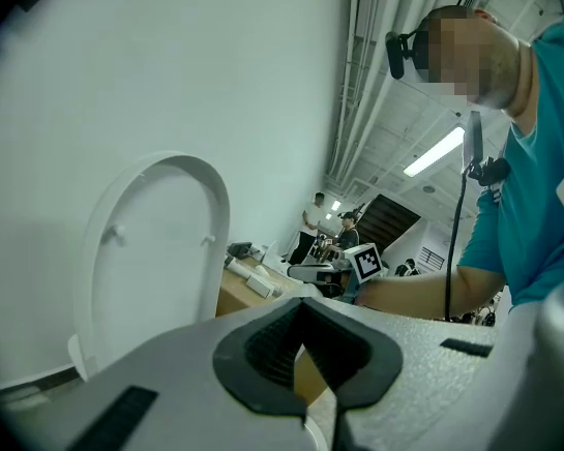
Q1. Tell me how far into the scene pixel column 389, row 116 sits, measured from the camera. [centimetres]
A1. The camera is 152.8 centimetres from pixel column 389, row 116.

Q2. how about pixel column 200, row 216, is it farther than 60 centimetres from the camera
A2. No.

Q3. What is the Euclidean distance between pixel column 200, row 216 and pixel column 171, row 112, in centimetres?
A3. About 31.7 centimetres, straight-line.

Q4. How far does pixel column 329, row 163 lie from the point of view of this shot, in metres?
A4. It's 2.944 metres away.

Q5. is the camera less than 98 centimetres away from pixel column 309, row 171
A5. No.

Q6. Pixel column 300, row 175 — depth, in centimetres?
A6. Roughly 176.5 centimetres.

